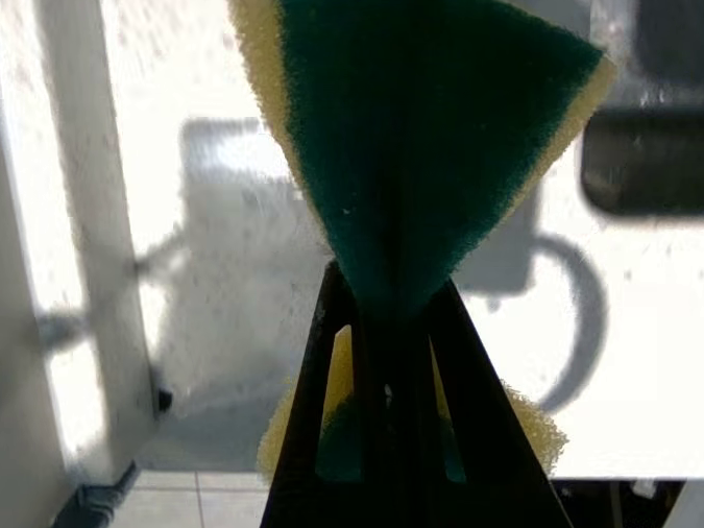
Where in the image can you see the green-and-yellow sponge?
(412, 124)

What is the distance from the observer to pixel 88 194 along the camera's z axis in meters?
0.21

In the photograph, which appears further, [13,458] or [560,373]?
[560,373]

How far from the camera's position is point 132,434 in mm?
242

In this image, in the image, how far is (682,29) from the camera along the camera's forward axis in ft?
0.72

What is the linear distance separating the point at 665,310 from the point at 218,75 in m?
0.17

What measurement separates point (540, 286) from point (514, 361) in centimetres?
2.9

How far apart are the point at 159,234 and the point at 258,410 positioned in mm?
77

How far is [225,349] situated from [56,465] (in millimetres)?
71

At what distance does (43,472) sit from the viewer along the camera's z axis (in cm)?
20.8

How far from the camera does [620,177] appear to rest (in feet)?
0.75

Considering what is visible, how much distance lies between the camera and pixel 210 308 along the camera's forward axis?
25.1 cm

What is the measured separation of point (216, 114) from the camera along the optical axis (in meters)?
0.23

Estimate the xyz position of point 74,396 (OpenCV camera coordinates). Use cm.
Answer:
(-9.2, 4.4, 21.8)

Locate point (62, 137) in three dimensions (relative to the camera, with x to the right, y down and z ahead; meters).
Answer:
(-0.087, -0.038, 0.200)

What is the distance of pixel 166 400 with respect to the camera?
26.2 centimetres

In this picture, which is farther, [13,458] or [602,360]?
[602,360]
